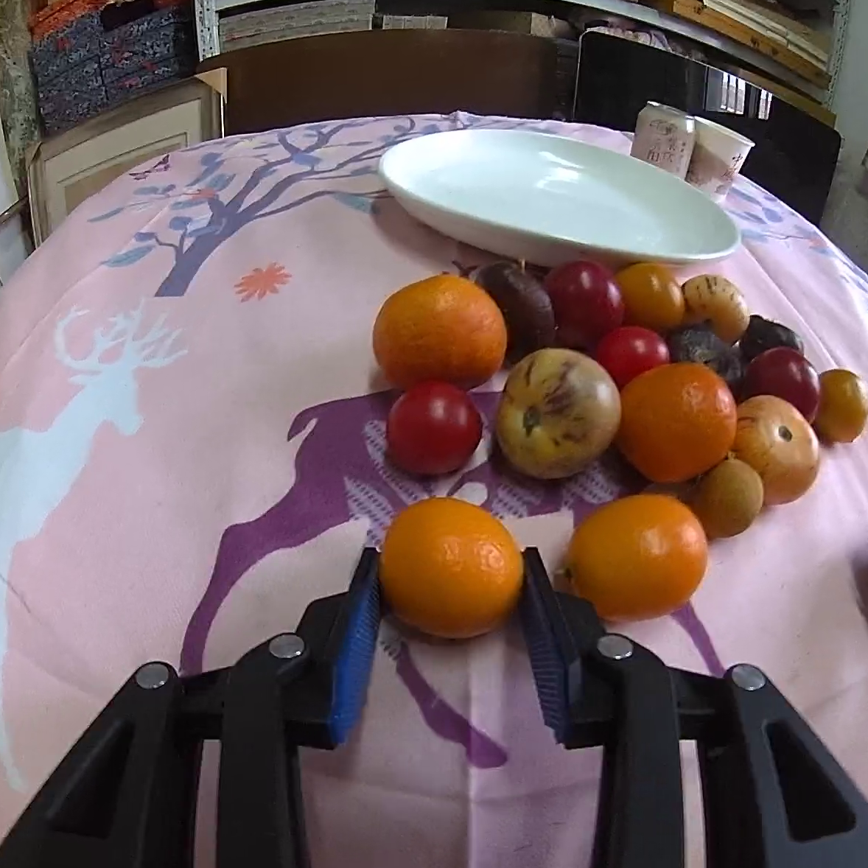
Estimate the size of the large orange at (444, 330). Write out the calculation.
True size ≈ 4.6 cm
Edge pixels: (372, 332), (506, 329)
Apparent size = √((506 − 372)² + (332 − 329)²) = 134 px
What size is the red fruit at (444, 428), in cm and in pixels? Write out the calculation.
True size ≈ 2.9 cm
Edge pixels: (387, 428), (481, 428)
Apparent size = 481 − 387 = 94 px
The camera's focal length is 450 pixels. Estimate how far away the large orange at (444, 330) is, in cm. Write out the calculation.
Depth = focal length × true size / apparent size = 450 × 4.6 / 134 = 15.4 cm
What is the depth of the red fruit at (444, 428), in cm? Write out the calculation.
Depth = focal length × true size / apparent size = 450 × 2.9 / 94 = 13.9 cm
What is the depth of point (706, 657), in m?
0.114
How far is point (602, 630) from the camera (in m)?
0.083
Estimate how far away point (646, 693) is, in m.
0.064
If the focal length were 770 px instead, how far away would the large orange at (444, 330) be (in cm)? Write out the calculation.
Depth = focal length × true size / apparent size = 770 × 4.6 / 134 = 26.4 cm
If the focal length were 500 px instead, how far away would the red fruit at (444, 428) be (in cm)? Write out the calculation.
Depth = focal length × true size / apparent size = 500 × 2.9 / 94 = 15.4 cm
